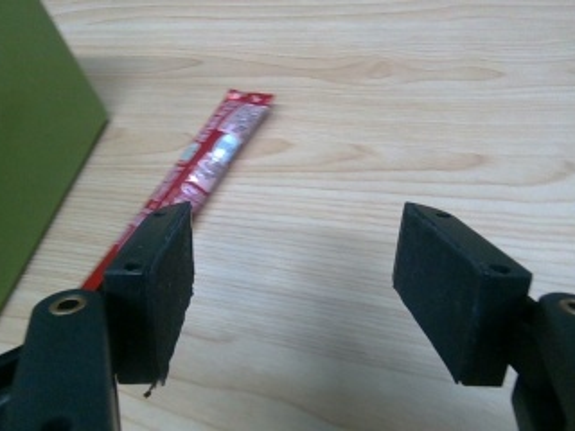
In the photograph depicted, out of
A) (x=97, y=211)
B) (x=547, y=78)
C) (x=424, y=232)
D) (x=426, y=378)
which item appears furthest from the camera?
(x=547, y=78)

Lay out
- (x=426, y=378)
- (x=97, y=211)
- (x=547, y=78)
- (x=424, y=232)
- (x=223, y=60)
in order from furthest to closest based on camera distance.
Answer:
1. (x=223, y=60)
2. (x=547, y=78)
3. (x=97, y=211)
4. (x=426, y=378)
5. (x=424, y=232)

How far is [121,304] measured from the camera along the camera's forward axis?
6.8cm

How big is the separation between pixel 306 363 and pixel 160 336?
0.232 ft

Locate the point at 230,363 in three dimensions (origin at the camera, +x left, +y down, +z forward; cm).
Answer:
(2.0, 5.1, 13.3)

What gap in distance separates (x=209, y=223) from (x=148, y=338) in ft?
0.32

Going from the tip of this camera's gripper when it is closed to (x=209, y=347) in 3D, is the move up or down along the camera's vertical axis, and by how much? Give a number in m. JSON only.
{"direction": "down", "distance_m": 0.040}

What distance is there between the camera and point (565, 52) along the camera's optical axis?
0.670ft

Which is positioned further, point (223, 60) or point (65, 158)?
point (223, 60)

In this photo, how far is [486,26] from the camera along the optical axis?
0.732 feet

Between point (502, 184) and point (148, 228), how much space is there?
0.469 feet

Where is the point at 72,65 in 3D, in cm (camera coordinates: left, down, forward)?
(10.3, -7.2, 17.8)

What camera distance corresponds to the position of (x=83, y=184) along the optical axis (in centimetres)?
18.6

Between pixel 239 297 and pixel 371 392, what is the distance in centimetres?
5.5

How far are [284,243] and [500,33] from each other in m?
0.17

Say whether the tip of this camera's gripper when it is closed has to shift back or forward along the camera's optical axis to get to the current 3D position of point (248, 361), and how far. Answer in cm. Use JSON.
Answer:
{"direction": "forward", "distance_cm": 2.0}

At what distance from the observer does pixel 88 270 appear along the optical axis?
0.518 ft

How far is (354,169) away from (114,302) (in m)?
0.13

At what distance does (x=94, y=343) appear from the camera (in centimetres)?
5.6

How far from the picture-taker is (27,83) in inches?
6.00

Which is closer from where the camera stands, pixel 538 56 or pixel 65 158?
pixel 65 158

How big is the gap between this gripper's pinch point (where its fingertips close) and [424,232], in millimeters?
38

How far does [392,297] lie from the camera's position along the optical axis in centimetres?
14.2

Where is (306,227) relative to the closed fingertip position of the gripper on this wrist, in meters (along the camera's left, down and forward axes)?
(-0.008, -0.002, 0.049)

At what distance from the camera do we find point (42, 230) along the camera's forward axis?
0.17 metres

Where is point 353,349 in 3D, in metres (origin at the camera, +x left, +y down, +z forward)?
(-0.022, 0.045, 0.133)

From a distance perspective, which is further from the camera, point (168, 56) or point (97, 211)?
point (168, 56)
